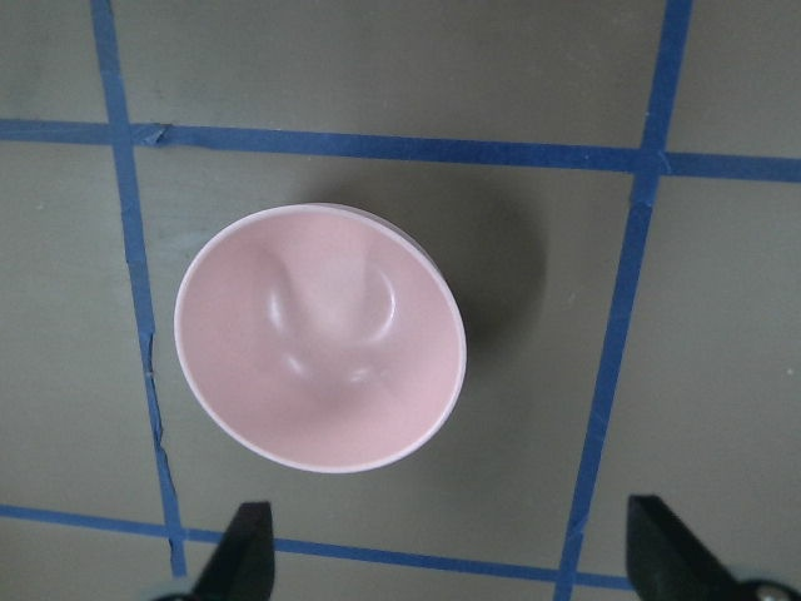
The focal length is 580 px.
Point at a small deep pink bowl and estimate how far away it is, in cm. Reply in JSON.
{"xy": [321, 344], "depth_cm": 28.8}
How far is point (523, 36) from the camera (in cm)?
23.1
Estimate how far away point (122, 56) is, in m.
0.250
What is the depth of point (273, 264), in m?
0.273
